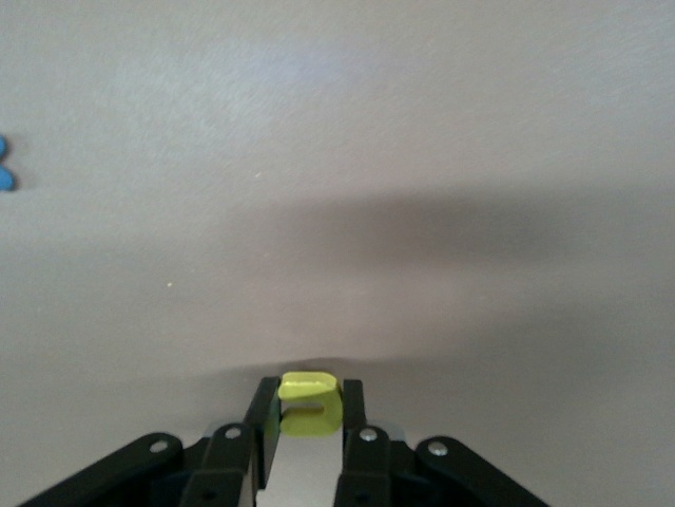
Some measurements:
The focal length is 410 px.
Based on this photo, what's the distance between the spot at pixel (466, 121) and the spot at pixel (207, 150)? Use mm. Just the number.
101

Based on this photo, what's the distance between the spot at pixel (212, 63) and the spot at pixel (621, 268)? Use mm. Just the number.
180

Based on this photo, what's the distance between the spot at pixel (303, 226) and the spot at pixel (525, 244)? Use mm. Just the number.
89

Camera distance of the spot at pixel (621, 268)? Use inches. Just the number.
6.4

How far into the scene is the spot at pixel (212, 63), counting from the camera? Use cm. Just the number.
15.4

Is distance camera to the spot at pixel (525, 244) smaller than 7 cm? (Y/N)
N

